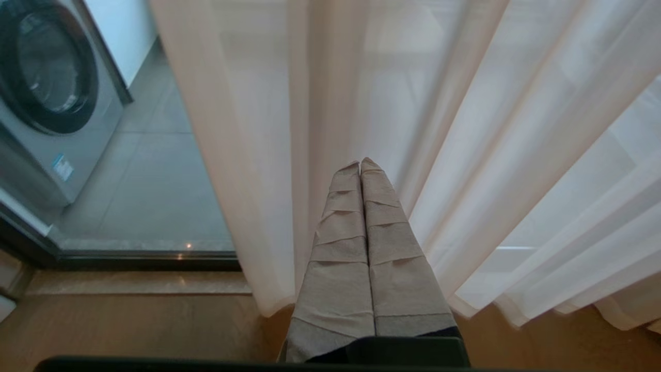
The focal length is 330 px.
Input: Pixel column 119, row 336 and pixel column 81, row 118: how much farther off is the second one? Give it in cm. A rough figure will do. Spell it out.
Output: nineteen centimetres
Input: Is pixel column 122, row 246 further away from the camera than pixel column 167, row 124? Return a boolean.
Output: false
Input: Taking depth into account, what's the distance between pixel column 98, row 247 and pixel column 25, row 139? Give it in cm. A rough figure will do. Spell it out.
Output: thirty-eight centimetres
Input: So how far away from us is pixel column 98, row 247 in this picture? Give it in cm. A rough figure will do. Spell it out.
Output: one hundred ten centimetres
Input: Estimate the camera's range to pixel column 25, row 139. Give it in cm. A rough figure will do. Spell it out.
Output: ninety-eight centimetres
